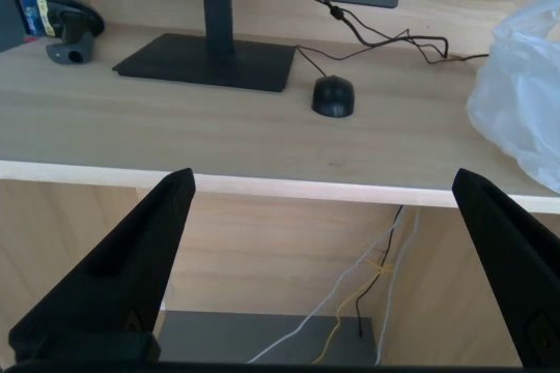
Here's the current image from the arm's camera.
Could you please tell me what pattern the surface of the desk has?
A light wood grain
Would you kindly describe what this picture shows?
A gripper's two black fingers are in front of a light wooden desk holding a monitor stand, a black mouse, cables and a translucent plastic bag, with more cables hanging below.
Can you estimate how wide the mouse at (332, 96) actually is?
around 0.049 m
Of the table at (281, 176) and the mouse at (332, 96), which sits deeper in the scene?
the mouse
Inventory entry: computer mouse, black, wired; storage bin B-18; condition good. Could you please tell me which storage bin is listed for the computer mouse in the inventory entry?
Bin B-18
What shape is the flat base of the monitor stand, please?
Roughly rectangular
